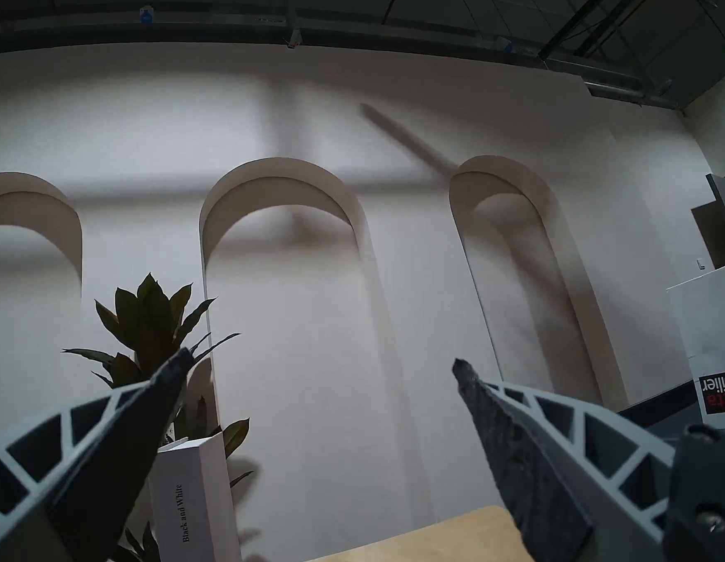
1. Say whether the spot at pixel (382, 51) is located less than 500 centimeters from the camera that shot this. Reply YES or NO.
YES
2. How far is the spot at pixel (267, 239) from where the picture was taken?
199 centimeters
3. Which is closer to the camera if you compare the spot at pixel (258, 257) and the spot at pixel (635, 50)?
The spot at pixel (258, 257)
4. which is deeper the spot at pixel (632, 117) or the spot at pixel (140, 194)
The spot at pixel (632, 117)
